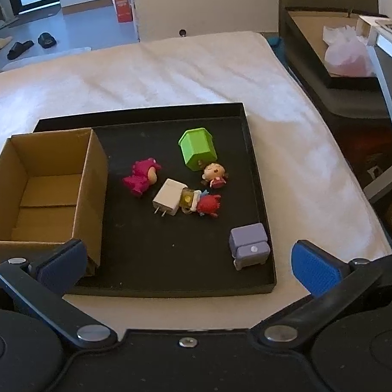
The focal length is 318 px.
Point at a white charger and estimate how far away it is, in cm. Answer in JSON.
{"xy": [169, 198], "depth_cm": 45.7}
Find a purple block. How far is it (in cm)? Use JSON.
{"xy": [249, 239], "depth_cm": 38.0}
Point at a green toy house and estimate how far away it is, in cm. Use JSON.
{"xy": [197, 148], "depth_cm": 48.5}
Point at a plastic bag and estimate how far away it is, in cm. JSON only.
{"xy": [338, 54], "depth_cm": 68.5}
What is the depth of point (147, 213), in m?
0.462
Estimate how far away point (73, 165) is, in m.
0.497
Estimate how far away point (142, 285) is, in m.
0.384
